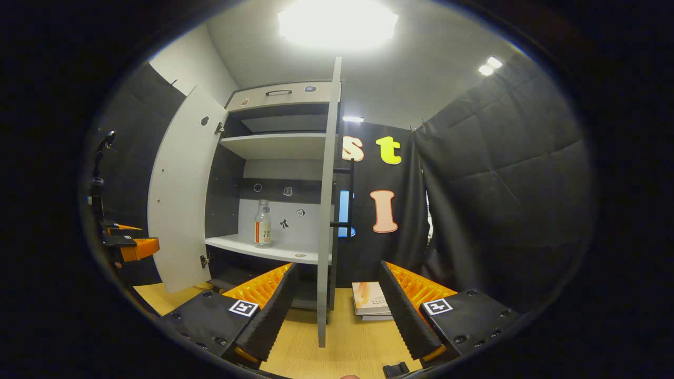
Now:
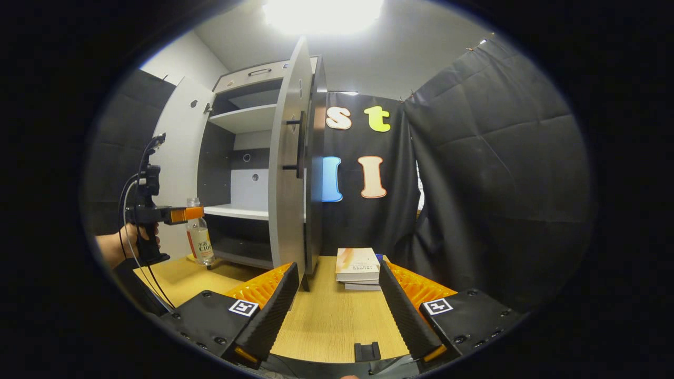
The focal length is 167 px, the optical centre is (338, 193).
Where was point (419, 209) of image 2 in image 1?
[428, 242]
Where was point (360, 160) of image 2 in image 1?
[372, 194]
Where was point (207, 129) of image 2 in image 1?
[218, 151]
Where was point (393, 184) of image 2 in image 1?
[403, 218]
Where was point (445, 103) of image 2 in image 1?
[457, 136]
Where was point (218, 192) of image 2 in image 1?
[225, 222]
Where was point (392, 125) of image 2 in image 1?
[403, 157]
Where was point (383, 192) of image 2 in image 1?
[394, 227]
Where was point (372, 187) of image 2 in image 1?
[384, 221]
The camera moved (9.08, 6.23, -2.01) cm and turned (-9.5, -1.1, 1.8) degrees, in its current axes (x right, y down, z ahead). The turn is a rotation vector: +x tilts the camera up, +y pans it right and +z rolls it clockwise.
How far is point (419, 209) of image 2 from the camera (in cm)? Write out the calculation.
In image 1: (428, 242)
Lens distortion: too large to triangulate
Depth ≈ 103.0 cm
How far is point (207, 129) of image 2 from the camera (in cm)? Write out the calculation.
In image 1: (218, 151)
Lens distortion: too large to triangulate
Depth ≈ 50.0 cm
